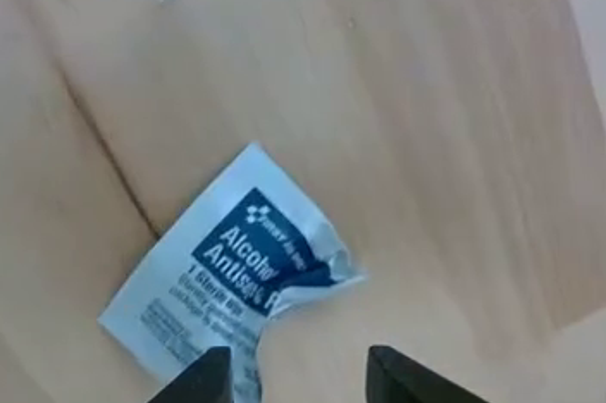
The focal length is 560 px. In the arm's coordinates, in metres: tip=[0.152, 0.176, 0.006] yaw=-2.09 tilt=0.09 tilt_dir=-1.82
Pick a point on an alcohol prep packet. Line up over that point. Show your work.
Alcohol prep packet: pixel (231, 279)
Going straight down, the gripper lands at: (301, 336)
Offset right in the image ~ -0.016 m
Offset up in the image ~ 0.014 m
Image right, in the arm's axes = (cos(yaw), sin(yaw)) = (cos(-2.09), sin(-2.09)) = (-0.496, -0.868)
Image up, in the arm's axes = (-sin(yaw), cos(yaw)) = (0.868, -0.496)
Move = offset right * image right + offset up * image up = -0.016 * (-0.496, -0.868) + 0.014 * (0.868, -0.496) = (0.020, 0.007) m
Target = tip + move = (0.152, 0.176) + (0.020, 0.007) = (0.172, 0.183) m
Length of the move = sqrt(0.020**2 + 0.007**2) = 0.021 m
Already lined up (within 0.02 m)? 0.021 >= 0.02, so no
